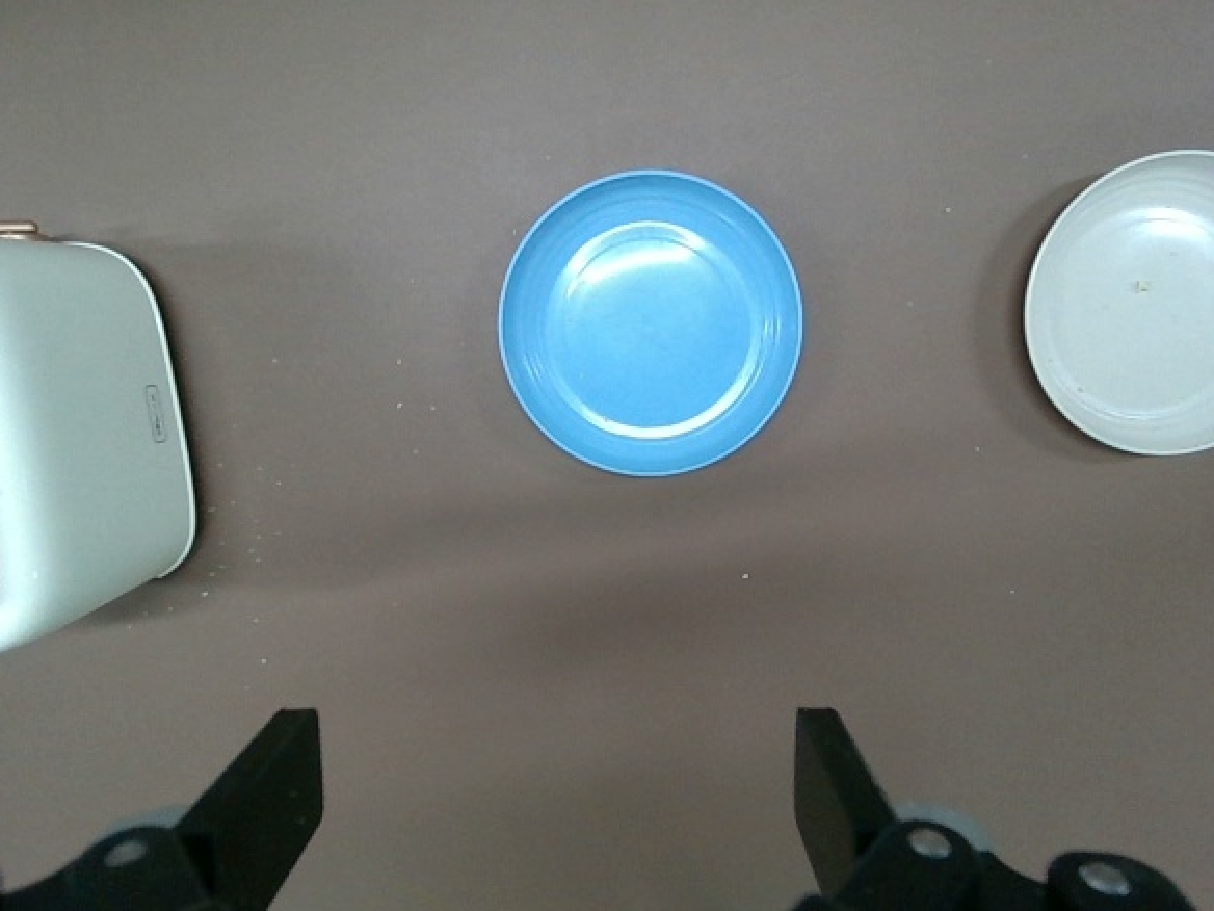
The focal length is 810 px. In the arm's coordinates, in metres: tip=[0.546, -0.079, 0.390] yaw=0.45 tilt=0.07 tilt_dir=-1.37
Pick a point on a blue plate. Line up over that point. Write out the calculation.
Blue plate: pixel (649, 308)
Spot straight below the gripper: (607, 420)
Gap right in the image ≈ 0.030 m
Gap up in the image ≈ 0.076 m
Image right, in the arm's axes = (cos(yaw), sin(yaw)) = (cos(0.45), sin(0.45)) = (0.900, 0.435)
Image up, in the arm's axes = (-sin(yaw), cos(yaw)) = (-0.435, 0.900)
Move = gap right × image right + gap up × image up = 0.030 × (0.900, 0.435) + 0.076 × (-0.435, 0.900) = (-0.006, 0.081) m
Goal = tip + move = (0.546, -0.079) + (-0.006, 0.081) = (0.540, 0.002) m
Length of the move = √((-0.006)² + 0.081²) = 0.081 m
Already lined up (within 0.02 m)? 0.081 ≥ 0.02, so no
